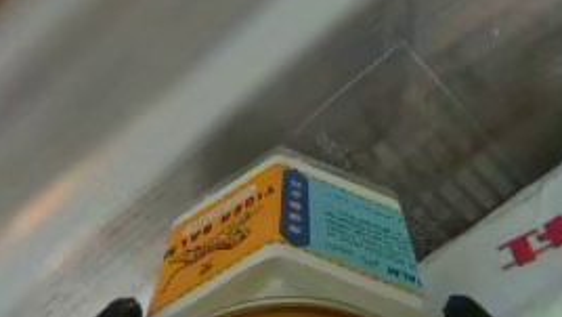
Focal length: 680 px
1. What's the z-distance of pixel (489, 242) from the camera?
(A) 5.2 cm
(B) 2.4 cm
(C) 1.1 cm
(D) 11.4 cm
D
2. I'm trying to figure out if pixel (344, 284) or pixel (546, 135) is closer to the camera. Which?
(A) pixel (546, 135)
(B) pixel (344, 284)
B
3. Guess how far pixel (273, 137) is from the lens.
(A) 12.9 cm
(B) 26.7 cm
A
